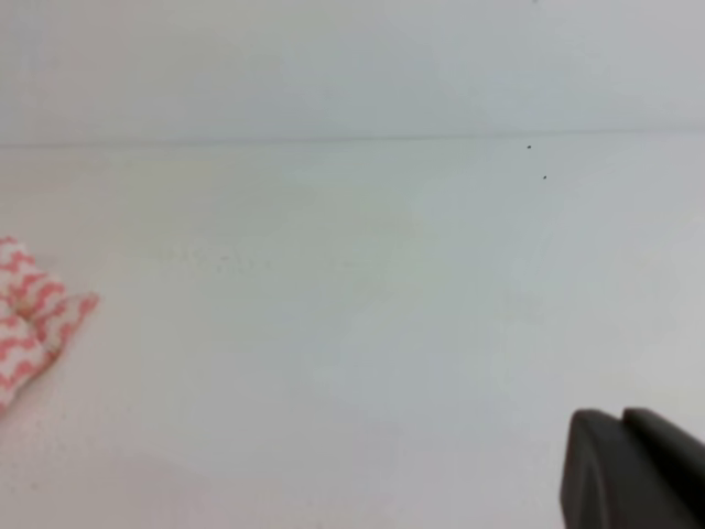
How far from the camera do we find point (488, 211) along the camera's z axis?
0.495 m

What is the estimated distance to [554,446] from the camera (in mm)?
338

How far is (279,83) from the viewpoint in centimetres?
56.4

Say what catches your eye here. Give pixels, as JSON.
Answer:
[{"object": "rag", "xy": [28, 314]}]

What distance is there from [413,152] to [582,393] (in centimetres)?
27.6

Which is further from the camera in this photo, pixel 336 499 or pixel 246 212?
pixel 246 212

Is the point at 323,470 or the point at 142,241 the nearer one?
the point at 323,470

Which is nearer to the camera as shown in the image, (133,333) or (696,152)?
(133,333)

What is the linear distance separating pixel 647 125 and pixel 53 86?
0.520m

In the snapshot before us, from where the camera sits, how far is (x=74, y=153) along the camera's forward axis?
0.562 m

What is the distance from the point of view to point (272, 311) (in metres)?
0.395

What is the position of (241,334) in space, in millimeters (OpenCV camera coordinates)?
(-56, 29, 378)

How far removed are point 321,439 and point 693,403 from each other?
0.206m

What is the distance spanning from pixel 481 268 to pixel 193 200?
0.218 metres

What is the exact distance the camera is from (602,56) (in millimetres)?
584

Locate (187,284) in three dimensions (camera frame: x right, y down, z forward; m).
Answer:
(-0.093, 0.001, 0.410)

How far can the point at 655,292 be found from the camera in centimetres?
43.7

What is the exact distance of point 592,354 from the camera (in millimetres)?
388
